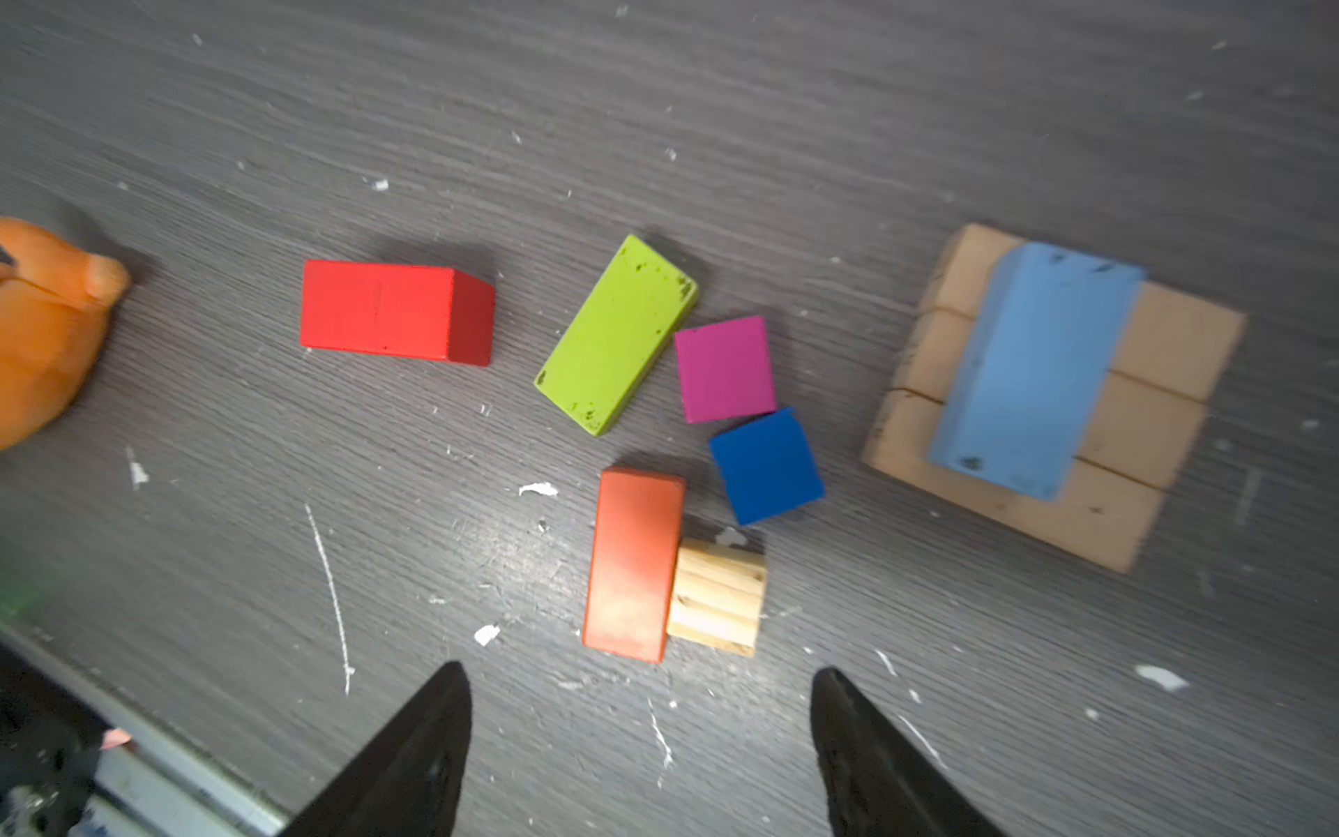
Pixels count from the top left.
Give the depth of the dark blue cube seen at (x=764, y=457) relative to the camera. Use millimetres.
151
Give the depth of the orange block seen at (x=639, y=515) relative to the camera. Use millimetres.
160
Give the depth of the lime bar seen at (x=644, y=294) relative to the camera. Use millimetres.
159
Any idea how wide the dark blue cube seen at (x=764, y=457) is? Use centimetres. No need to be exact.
3
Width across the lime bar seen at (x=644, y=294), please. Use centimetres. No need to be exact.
3
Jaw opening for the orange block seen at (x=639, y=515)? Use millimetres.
29
